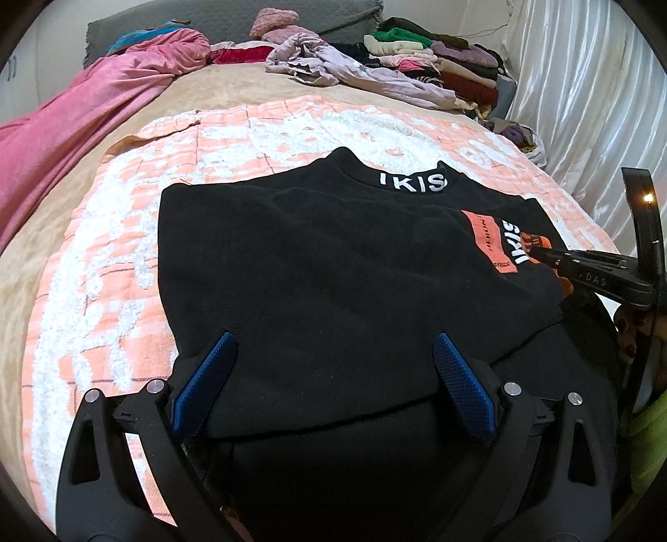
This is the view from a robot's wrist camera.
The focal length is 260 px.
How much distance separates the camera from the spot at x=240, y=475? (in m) Approx. 0.073 metres
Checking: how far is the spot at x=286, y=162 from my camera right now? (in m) Approx. 0.252 metres
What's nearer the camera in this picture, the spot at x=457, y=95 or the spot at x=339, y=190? The spot at x=339, y=190
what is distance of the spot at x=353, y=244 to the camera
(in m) Approx. 0.146 metres
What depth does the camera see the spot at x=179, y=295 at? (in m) Approx. 0.114 metres
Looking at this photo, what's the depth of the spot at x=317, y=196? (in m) Approx. 0.166 metres
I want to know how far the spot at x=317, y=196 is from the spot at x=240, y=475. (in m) Approx. 0.163 metres
